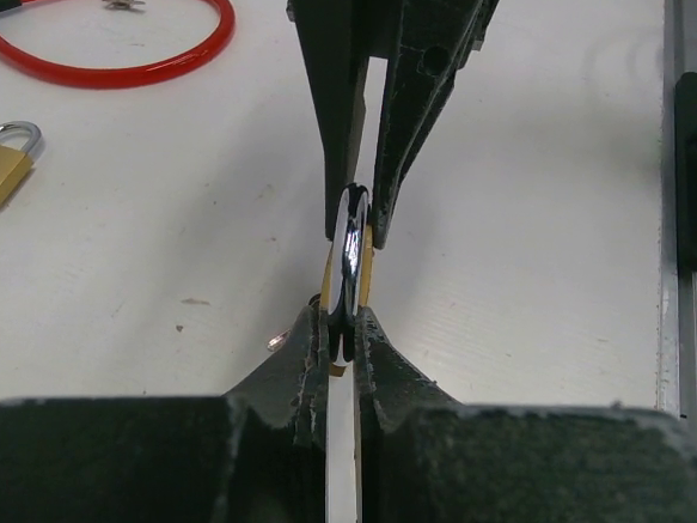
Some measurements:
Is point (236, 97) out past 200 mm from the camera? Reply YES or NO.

YES

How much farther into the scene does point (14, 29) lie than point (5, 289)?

Roughly 148 mm farther from the camera.

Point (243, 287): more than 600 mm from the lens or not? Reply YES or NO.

NO

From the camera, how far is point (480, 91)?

The camera is 360 mm from point (480, 91).

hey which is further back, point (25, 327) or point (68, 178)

Point (68, 178) sits farther back.

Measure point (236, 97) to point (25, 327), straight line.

Roughly 210 mm.

